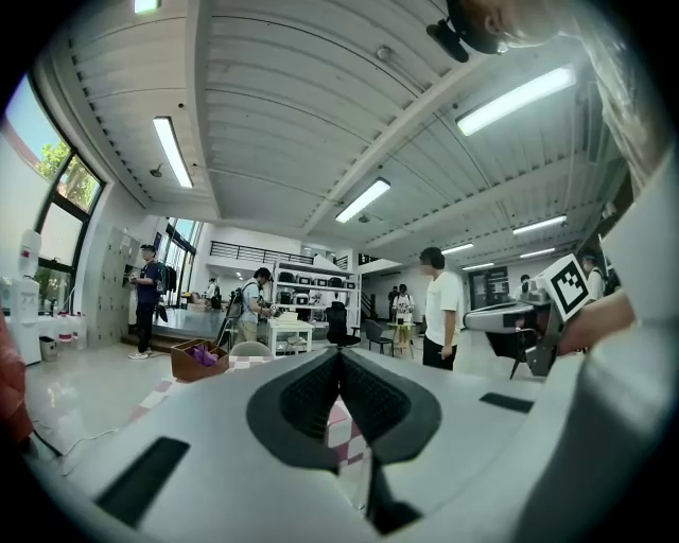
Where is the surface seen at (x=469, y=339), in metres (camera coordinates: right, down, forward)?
(3.865, 2.047, 3.726)

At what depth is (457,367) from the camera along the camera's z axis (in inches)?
86.45

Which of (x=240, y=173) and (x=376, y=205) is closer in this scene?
(x=240, y=173)

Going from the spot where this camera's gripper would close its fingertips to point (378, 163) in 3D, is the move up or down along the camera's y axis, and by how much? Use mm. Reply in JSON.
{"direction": "up", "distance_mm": 1491}

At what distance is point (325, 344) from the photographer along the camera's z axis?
131.53 inches

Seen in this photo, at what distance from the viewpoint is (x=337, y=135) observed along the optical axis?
149.3 centimetres

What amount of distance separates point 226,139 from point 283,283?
2.504 meters

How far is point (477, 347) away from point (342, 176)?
482.9 centimetres

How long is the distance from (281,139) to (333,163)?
2.420 ft

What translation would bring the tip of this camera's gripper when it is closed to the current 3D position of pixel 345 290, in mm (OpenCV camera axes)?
(157, 403, 3622)

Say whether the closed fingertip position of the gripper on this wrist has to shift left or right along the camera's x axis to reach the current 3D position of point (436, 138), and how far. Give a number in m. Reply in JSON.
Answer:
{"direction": "right", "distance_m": 1.131}

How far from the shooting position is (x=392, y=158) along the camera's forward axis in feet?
5.791

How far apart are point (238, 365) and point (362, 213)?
316.4 centimetres

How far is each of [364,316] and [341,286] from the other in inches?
84.28

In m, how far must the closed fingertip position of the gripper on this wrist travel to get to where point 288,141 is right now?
2.243

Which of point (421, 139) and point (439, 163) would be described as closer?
point (421, 139)

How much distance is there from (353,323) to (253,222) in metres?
3.473

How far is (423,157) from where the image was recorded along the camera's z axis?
1674 mm

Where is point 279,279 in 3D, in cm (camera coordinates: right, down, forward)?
(-117.9, 17.6, 310.1)

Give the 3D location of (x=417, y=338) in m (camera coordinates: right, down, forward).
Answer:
(2.524, 2.180, 4.581)

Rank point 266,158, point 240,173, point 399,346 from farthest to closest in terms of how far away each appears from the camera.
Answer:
point 399,346 → point 240,173 → point 266,158

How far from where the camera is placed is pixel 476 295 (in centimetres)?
496.1

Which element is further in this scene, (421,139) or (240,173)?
(240,173)

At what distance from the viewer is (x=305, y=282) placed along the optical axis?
10.954ft

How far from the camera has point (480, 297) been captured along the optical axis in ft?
15.870

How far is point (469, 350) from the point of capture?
292.7cm

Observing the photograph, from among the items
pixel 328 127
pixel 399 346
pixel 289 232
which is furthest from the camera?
pixel 289 232
